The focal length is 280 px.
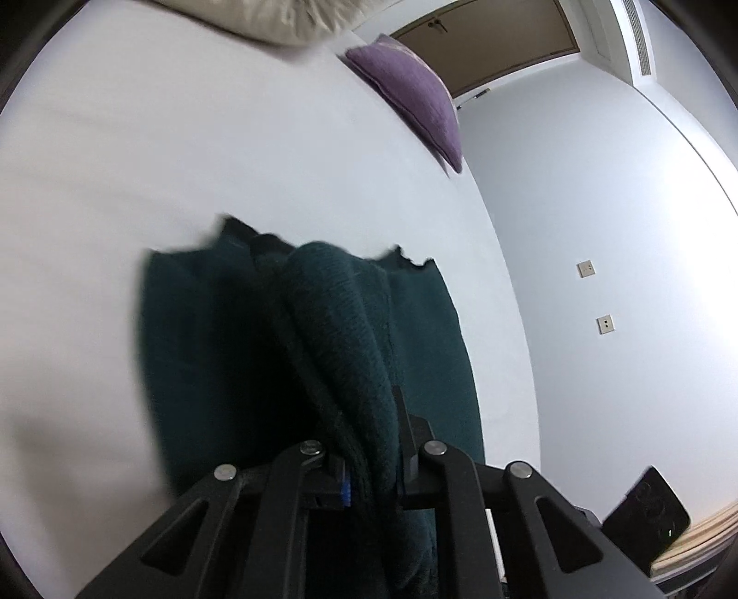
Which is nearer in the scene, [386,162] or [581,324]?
[386,162]

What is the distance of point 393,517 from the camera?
0.258ft

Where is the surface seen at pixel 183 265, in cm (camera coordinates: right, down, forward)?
(-9.7, -2.8, 12.3)

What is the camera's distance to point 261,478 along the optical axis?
7.0 cm

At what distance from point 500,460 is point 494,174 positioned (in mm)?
1930

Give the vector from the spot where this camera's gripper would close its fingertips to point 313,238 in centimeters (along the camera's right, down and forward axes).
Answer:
(-4.4, -9.9, 8.7)

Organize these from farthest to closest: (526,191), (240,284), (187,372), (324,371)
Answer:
(526,191)
(240,284)
(187,372)
(324,371)

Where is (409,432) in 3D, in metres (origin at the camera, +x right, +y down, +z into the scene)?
(0.014, 0.039, 0.091)

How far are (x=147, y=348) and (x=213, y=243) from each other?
0.07 m

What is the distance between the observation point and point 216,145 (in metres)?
0.16

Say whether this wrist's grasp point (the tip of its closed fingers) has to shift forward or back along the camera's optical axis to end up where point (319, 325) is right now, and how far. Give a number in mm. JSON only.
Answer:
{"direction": "back", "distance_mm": 36}

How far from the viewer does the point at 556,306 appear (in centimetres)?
130.5

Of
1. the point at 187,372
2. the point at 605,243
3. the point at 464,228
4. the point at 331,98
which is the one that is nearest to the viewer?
the point at 187,372

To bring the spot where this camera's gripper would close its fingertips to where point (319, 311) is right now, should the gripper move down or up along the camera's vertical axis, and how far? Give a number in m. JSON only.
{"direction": "up", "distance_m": 0.038}

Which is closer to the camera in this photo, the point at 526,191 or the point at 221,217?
the point at 221,217

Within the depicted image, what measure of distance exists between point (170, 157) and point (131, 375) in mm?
138

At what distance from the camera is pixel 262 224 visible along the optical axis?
180 mm

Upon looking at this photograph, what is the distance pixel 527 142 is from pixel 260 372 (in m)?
2.27

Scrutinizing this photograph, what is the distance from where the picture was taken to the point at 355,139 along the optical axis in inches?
12.89

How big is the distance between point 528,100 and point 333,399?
2.71m

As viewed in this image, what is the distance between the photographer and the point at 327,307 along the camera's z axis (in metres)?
0.10

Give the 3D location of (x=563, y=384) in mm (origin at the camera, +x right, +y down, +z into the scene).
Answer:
(1017, 341, 1204)

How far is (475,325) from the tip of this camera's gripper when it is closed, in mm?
365

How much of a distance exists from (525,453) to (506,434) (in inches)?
5.80

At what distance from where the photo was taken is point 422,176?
18.95 inches

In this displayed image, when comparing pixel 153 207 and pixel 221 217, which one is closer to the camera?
pixel 153 207

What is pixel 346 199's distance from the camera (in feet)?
0.88
